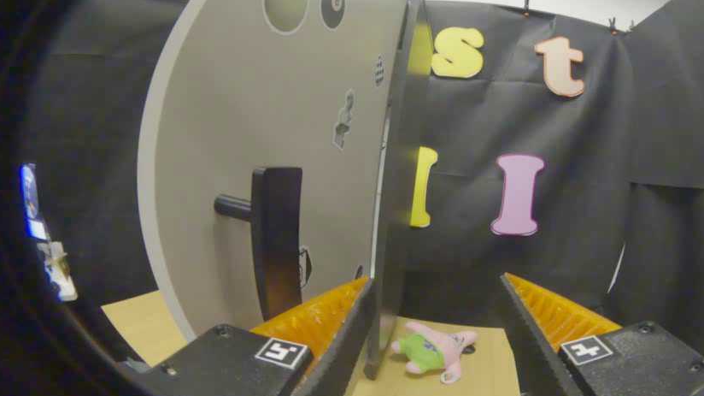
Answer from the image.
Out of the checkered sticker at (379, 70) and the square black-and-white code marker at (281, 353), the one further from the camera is the checkered sticker.
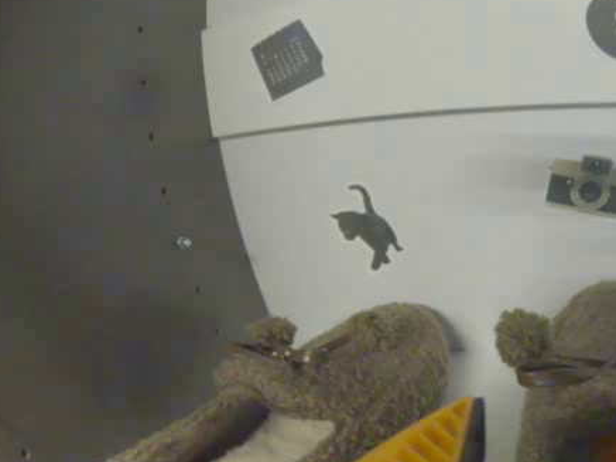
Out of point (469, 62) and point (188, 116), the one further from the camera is point (188, 116).
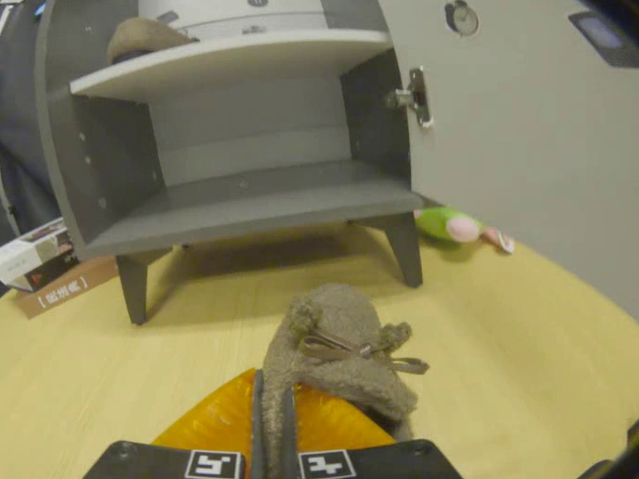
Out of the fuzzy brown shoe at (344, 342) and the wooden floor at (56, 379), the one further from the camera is the wooden floor.
